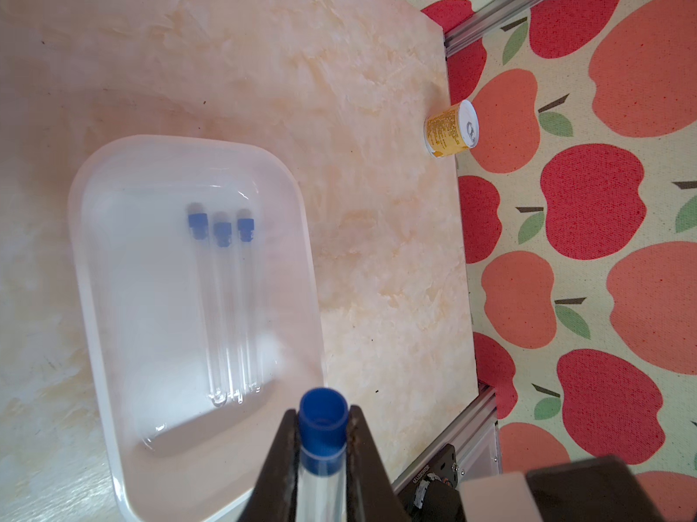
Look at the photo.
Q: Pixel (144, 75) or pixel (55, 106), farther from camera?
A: pixel (144, 75)
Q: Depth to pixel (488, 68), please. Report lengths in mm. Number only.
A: 643
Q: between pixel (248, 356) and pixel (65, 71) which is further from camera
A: pixel (248, 356)
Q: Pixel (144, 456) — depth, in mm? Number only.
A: 214
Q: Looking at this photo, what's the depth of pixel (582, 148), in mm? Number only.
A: 560
